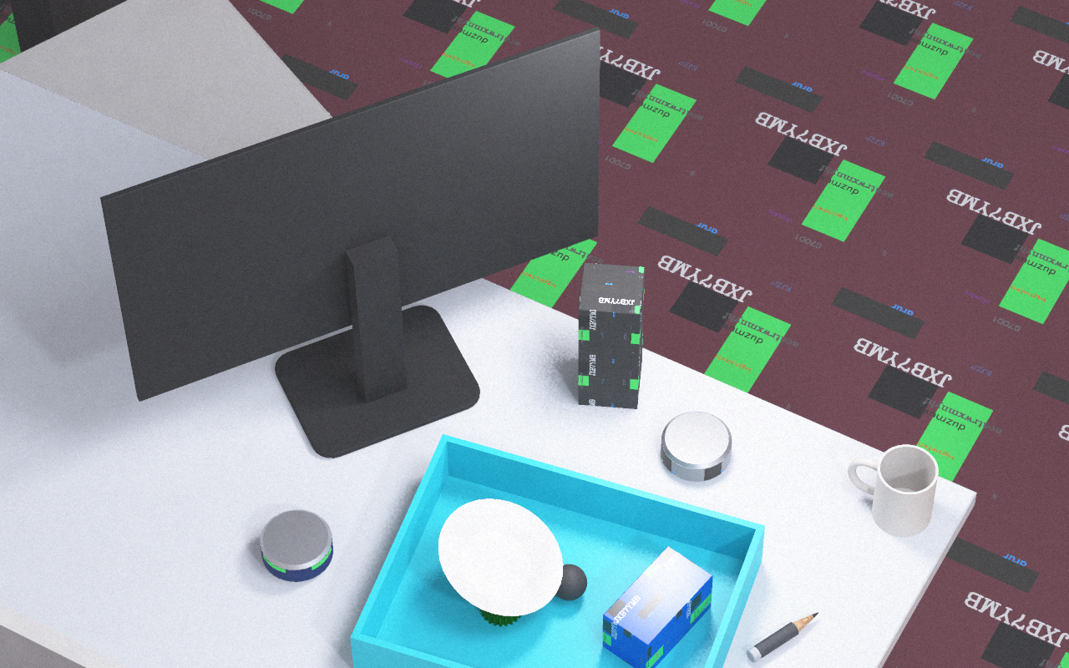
Q1. Looking at this photo, what's the depth of the can at <296, 545>?
A1. 372 cm

Q2. What distance separates the box at <610, 335> from the camera?
A2. 377 cm

Q3. I'd like to know the distance between the ball at <572, 583> and pixel <624, 54>.
A3. 162 cm

Q4. What's the distance between pixel <360, 167> and the can at <296, 545>?
A4. 47 cm

Q5. What depth would a depth sensor at the camera report for the mug at <900, 488>?
A5. 380 cm

Q6. Please compare pixel <624, 54> and pixel <360, 167> and say which is nearer to the camera.
A6. pixel <360, 167>

Q7. Please report the distance between the lens and pixel <534, 609>.
A7. 364 cm

Q8. The ball at <572, 583> is how far from the camera?
A8. 368 cm

